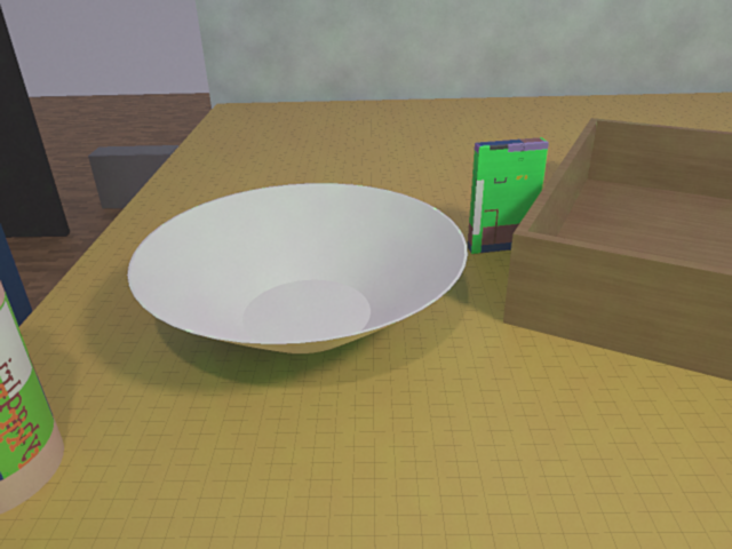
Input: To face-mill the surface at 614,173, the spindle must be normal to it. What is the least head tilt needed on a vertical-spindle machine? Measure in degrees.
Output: 90
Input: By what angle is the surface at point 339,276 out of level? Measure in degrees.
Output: 39
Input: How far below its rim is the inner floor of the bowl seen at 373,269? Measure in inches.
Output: 1.7
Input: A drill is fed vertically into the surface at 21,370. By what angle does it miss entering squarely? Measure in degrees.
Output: 90
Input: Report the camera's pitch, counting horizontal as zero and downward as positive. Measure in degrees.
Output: 30
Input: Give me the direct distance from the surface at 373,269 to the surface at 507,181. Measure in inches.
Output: 4.0
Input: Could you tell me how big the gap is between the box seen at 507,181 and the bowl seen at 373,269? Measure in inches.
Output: 1.5
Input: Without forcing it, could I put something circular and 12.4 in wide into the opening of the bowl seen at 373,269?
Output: No.
